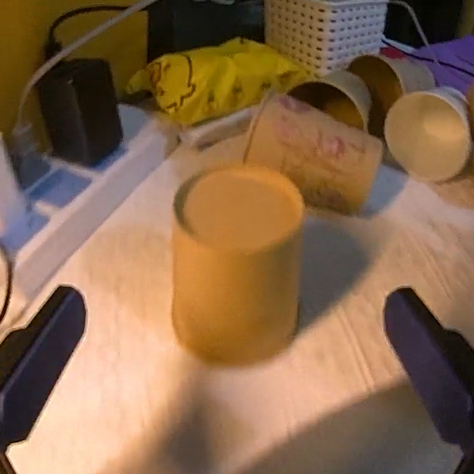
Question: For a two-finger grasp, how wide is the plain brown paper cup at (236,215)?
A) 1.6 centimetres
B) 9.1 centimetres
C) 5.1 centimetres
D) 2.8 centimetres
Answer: C

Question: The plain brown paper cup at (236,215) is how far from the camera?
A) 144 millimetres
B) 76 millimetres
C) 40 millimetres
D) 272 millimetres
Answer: A

